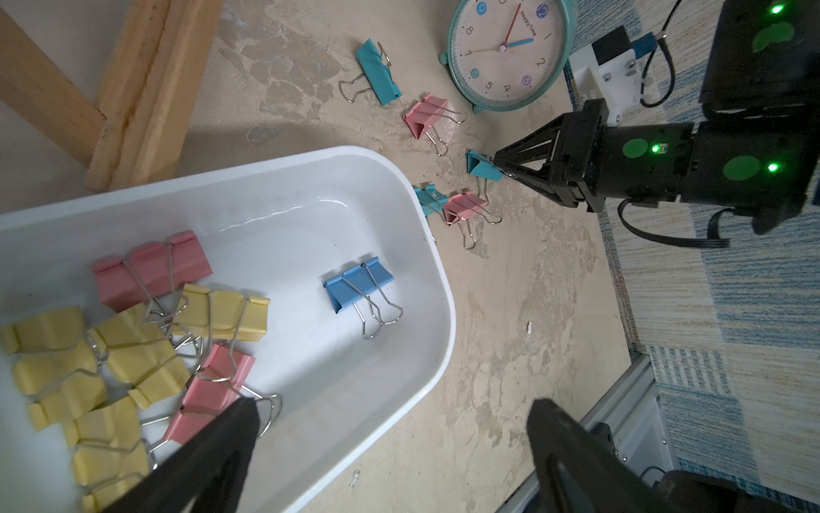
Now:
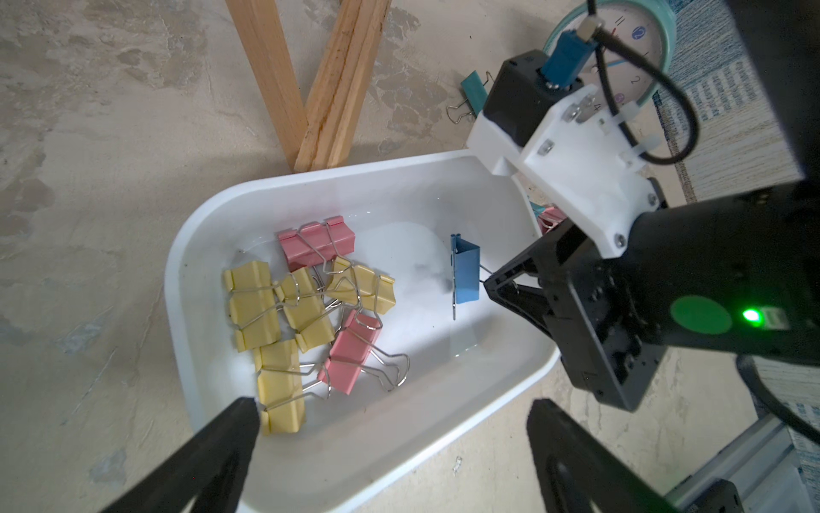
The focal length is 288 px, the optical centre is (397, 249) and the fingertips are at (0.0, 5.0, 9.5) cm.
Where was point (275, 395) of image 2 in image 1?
[99, 475]
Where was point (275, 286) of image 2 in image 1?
[89, 336]
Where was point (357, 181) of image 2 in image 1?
[204, 192]
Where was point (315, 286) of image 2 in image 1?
[153, 327]
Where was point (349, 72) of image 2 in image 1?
[169, 42]
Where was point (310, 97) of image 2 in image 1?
[105, 78]
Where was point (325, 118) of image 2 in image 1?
[133, 109]
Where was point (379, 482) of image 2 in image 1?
out of view
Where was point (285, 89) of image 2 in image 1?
[28, 76]
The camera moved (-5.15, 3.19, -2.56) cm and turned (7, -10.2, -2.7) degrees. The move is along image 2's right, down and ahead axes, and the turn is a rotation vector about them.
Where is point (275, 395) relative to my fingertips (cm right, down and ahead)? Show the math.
Same point in image 1: (99, 475)
Lens distortion: small
Corrected for the turn = (99, 475) rotated by (-7, 10.2, 2.7) degrees = (158, 482)
Parallax in x = 158 - 275 = -117 px
Pixels from centre = 158 - 397 = -239 px
Depth = (focal length * move right - pixels from centre * move ahead) / parallax = (288 * (-5.15) - (-239) * (-2.56)) / (-117) = (-1483.2 - 611.84) / (-117) = -2095.04 / (-117) = 17.9 cm
Right of the camera ~ -7.6 cm
Down from the camera ~ 8.6 cm
From the fingertips = (right, down, depth) - fingertips = (-7.6, 8.6, 17.9) - (0.0, 5.0, 9.5) = (-7.6, 3.6, 8.4) cm
Between the fingers? no
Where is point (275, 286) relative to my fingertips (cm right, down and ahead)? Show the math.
Same point in image 1: (89, 336)
Lens distortion: small
Corrected for the turn = (89, 336) rotated by (-7, 10.2, 2.7) degrees = (170, 347)
Parallax in x = 170 - 275 = -105 px
Pixels from centre = 170 - 397 = -227 px
Depth = (focal length * move right - pixels from centre * move ahead) / parallax = (288 * (-5.15) - (-227) * (-2.56)) / (-105) = (-1483.2 - 581.12) / (-105) = -2064.32 / (-105) = 19.7 cm
Right of the camera = (x - centre x) * depth / focal length = (275 - 397) * 19.7 / 288 = -8.3 cm
Down from the camera = (y - centre y) * depth / focal length = (286 - 249) * 19.7 / 288 = 2.5 cm
From the fingertips = (right, down, depth) - fingertips = (-8.3, 2.5, 19.7) - (0.0, 5.0, 9.5) = (-8.3, -2.5, 10.2) cm
Between the fingers? no
